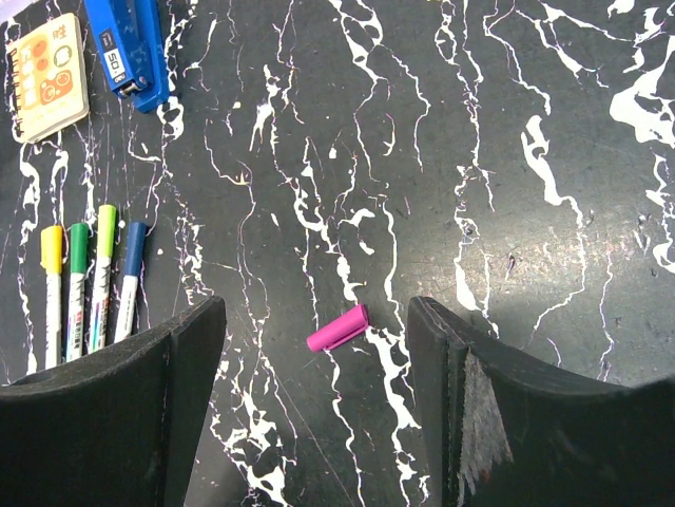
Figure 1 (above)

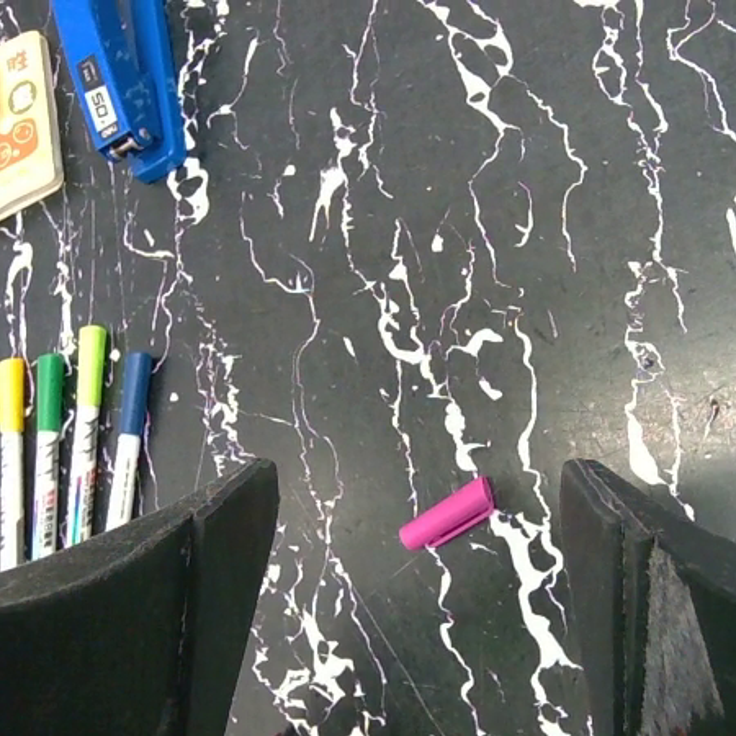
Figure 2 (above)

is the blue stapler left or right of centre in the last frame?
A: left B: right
A
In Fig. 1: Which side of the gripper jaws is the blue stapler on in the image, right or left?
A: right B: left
B
